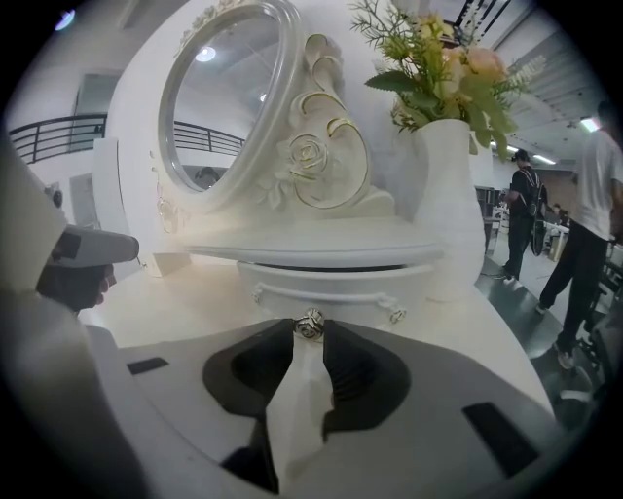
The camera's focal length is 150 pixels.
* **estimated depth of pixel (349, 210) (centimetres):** 21
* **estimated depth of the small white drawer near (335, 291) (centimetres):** 11
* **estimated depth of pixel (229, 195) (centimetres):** 25
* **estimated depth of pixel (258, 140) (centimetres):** 20
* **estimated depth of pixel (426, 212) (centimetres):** 14
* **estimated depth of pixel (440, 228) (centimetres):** 13
